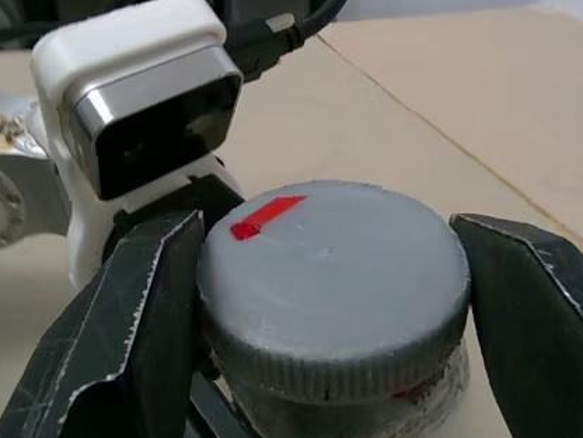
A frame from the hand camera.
Give me the range from the camera to the ribbed grey lid. Roughly is fine. Don't use digits.
nine centimetres

Looking at the ribbed grey lid, how wide is it? Roughly is fine. Don't use digits.
four centimetres

